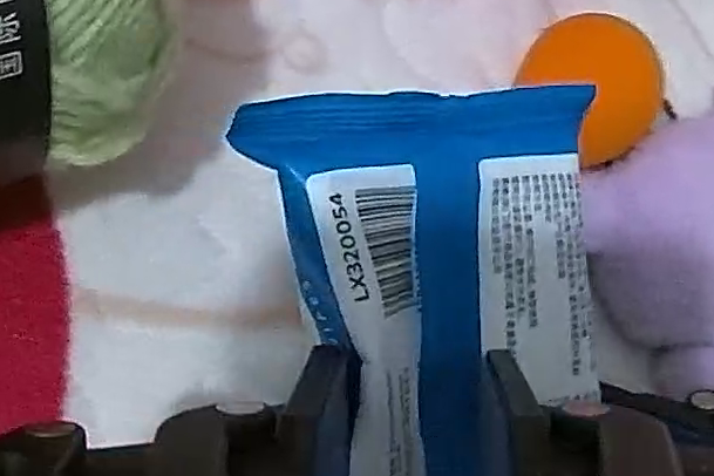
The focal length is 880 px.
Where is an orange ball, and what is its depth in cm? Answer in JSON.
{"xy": [610, 54], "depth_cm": 22.0}
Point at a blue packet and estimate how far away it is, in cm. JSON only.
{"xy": [434, 212], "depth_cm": 15.8}
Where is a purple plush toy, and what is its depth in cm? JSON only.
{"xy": [694, 229], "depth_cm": 21.4}
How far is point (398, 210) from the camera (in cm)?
15.7
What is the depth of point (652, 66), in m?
0.23
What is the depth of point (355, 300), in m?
0.15
